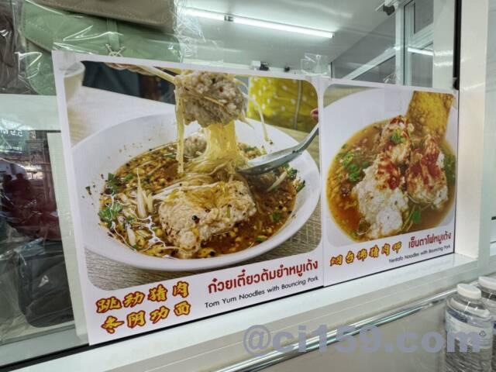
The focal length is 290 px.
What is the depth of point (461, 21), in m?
0.533
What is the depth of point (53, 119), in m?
0.331
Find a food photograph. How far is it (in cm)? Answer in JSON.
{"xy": [190, 169], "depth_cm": 36.1}
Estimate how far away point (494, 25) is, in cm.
50.7
